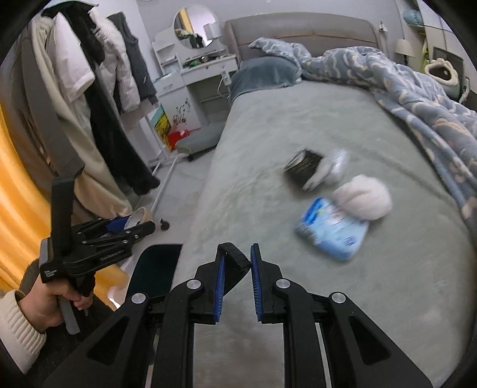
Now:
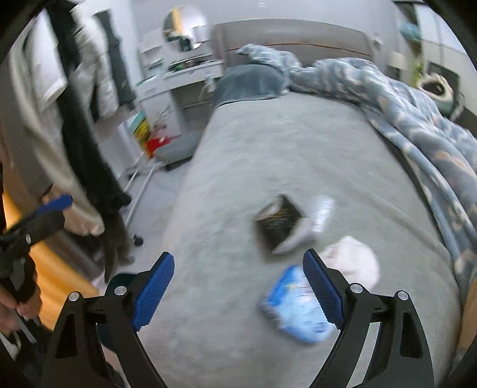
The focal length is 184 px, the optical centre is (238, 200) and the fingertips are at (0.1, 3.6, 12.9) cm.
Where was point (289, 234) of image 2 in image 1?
[314, 172]
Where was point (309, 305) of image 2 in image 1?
[337, 226]
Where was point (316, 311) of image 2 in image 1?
[343, 230]
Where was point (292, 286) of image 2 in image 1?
[321, 211]
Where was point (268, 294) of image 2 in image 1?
[303, 217]
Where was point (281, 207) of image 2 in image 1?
[305, 157]
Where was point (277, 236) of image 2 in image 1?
[303, 176]
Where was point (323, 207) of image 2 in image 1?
[339, 155]
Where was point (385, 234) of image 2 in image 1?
[393, 181]
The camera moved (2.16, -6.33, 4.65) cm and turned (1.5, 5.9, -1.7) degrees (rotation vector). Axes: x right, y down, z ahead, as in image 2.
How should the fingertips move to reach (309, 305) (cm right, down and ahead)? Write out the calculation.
Match in image 1: (337, 226)
Lens distortion: too large to triangulate
Depth by eye ≈ 14.1 cm
Right of the camera ≈ 6.6 cm
Down from the camera ≈ 9.7 cm
Offset = (right, down, depth) - fingertips = (6.6, 9.7, 14.1) - (0.1, 3.6, 12.9) = (6.5, 6.1, 1.2) cm
Between the fingers? no
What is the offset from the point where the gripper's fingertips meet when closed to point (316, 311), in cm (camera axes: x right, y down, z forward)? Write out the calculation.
Match in image 1: (343, 230)
Lens distortion: too large to triangulate
Depth by eye ≈ 13.5 cm
Right of the camera ≈ 7.1 cm
Down from the camera ≈ 10.1 cm
Offset = (right, down, depth) - fingertips = (7.1, 10.1, 13.5) - (0.1, 3.6, 12.9) = (7.0, 6.5, 0.6) cm
Between the fingers? no
